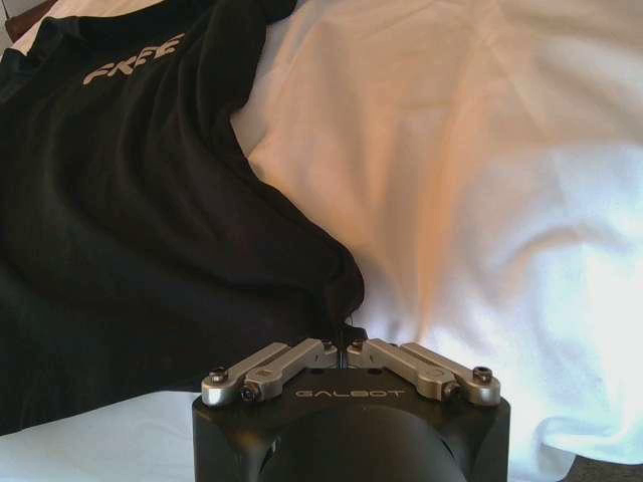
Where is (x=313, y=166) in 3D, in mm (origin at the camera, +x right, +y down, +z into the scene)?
(-2, -53, 273)

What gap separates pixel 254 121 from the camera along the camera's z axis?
334 millimetres

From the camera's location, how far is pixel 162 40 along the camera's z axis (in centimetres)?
51.2

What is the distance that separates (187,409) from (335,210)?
0.16m

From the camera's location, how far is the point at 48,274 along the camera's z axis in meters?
0.29

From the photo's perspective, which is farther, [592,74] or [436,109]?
[436,109]

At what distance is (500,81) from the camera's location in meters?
0.23

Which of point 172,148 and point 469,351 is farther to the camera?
point 172,148

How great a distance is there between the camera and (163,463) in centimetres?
25.2

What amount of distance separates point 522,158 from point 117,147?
33.1cm

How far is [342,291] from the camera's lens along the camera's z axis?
22.0 cm

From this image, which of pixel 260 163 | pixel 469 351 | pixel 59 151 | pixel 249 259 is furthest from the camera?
pixel 59 151

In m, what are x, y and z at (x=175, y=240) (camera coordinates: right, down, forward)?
(-0.099, -0.002, 0.274)

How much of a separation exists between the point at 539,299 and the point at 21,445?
343 mm

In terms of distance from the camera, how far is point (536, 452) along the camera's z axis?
23.9 centimetres

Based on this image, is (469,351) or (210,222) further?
(210,222)

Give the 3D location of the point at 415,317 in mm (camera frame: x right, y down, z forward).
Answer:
(55, 41, 219)

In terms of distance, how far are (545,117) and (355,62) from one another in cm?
16.6

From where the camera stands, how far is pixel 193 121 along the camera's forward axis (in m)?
0.34

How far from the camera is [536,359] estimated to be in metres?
0.21

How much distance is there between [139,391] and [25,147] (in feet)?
1.17

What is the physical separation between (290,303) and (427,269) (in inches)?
3.15

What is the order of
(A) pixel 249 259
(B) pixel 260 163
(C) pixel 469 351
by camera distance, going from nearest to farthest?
(C) pixel 469 351 → (A) pixel 249 259 → (B) pixel 260 163
